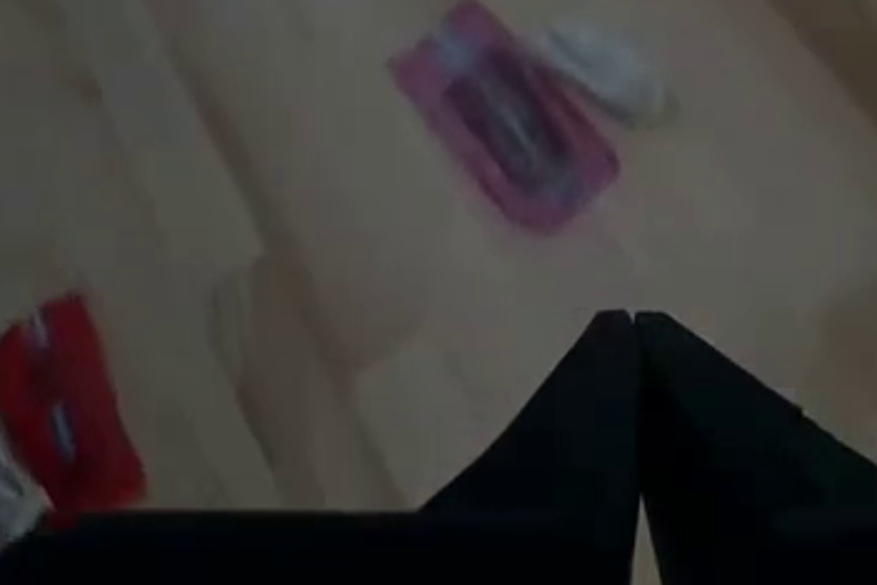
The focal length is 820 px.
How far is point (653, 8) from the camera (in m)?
0.35
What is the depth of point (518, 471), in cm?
6.3
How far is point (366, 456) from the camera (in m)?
0.35
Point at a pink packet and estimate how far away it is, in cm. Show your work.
Pixel: (535, 156)
Edges: (457, 159), (553, 79)
Size in pixels = sqrt((553 - 457)^2 + (159 - 79)^2) = 125 px
True size: about 5.5 cm
Distance = focal length * true size / size in pixels = 820 * 5.5 / 125 = 36.1 cm
